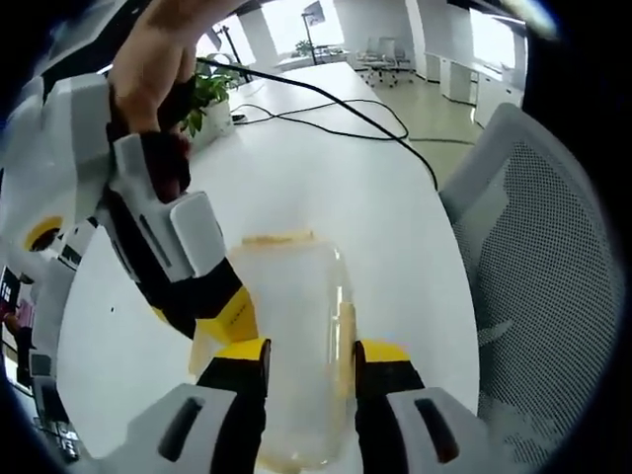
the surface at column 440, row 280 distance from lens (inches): 7.3
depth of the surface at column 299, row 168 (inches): 13.3
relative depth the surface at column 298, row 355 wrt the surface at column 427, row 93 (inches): -84.8
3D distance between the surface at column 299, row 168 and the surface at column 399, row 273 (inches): 9.4
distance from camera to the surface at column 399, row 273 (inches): 7.9
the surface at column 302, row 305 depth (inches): 8.1
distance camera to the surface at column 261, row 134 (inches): 18.4
